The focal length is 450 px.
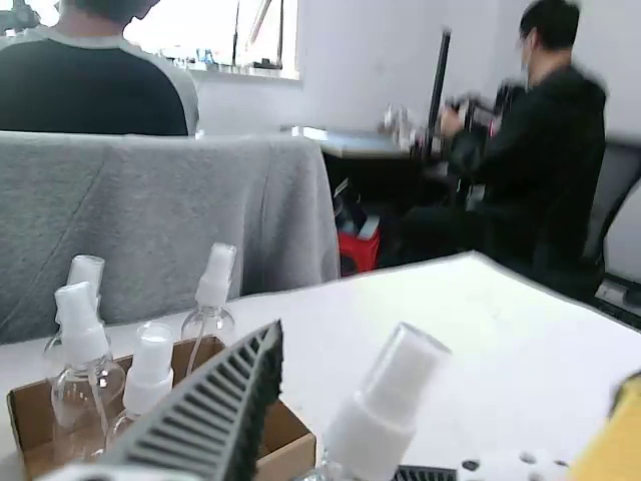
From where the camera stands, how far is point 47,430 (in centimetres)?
31.1

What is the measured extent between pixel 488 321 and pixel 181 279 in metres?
0.38

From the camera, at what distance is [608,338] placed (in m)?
0.57

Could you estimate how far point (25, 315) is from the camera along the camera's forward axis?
0.46m

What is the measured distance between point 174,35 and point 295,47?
2.060ft

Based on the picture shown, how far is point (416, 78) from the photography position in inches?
109.98

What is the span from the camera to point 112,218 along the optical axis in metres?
0.47

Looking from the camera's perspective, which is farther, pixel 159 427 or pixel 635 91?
pixel 635 91

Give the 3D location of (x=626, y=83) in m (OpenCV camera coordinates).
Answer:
(1.515, -0.731, 2.185)

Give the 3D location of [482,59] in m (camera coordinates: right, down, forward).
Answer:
(1.020, -1.052, 2.733)

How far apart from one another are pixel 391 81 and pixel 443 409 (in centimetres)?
257.4

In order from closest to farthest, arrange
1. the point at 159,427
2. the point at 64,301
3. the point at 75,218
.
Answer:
the point at 159,427 → the point at 64,301 → the point at 75,218

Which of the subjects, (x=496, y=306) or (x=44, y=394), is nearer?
(x=44, y=394)

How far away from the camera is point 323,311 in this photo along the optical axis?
0.56 metres

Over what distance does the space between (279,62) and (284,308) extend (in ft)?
7.07

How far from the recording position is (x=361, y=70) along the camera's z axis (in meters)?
2.63

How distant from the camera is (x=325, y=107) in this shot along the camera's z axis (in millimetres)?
2621

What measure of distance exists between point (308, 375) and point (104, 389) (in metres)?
0.24

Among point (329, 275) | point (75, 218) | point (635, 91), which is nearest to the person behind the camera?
point (75, 218)

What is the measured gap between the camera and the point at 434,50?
2.78m

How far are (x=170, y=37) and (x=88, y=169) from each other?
2.01 metres

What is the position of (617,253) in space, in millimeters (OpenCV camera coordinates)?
(1523, 86, 2272)

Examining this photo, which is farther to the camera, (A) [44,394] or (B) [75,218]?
(B) [75,218]
